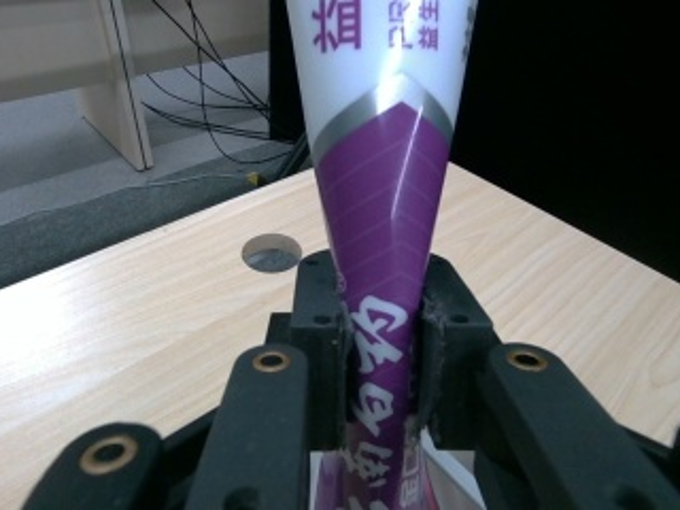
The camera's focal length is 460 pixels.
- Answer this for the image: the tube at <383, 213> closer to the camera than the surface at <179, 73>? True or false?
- True
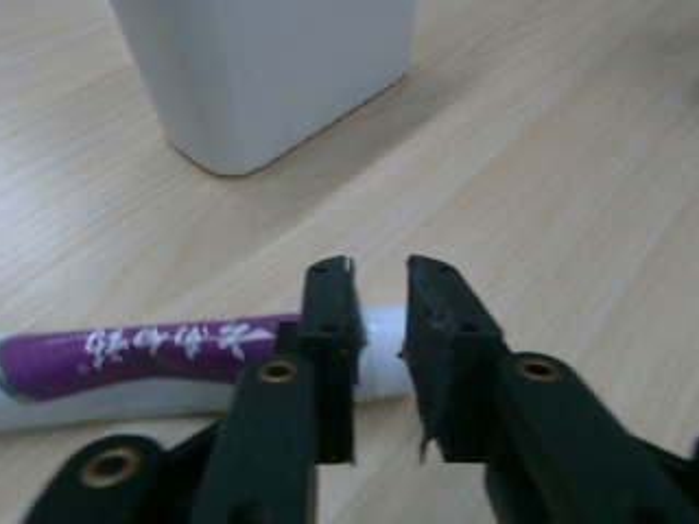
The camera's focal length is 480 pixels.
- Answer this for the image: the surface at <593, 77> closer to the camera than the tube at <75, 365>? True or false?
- False
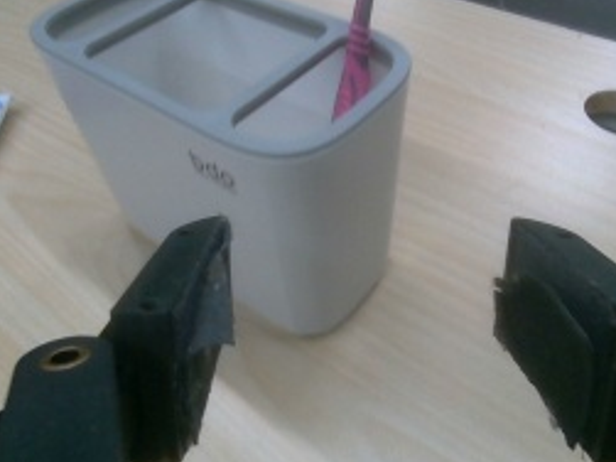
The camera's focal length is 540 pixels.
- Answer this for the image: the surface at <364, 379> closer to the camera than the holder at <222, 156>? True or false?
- False
